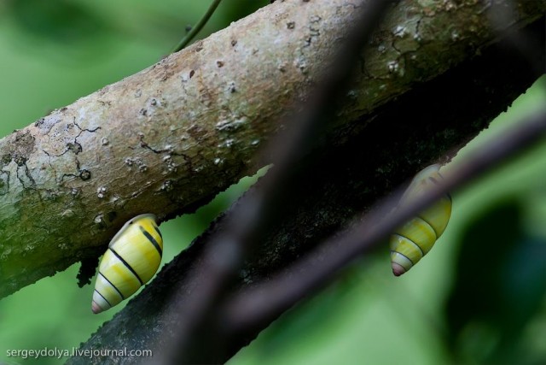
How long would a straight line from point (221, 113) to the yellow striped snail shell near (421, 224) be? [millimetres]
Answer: 93 millimeters
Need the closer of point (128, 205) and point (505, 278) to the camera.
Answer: Point (505, 278)
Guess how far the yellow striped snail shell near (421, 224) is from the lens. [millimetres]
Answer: 399 millimeters
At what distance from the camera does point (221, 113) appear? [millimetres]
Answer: 388 millimeters
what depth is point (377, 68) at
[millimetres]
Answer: 375 millimeters
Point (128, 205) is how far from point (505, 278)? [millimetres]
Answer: 159 millimeters
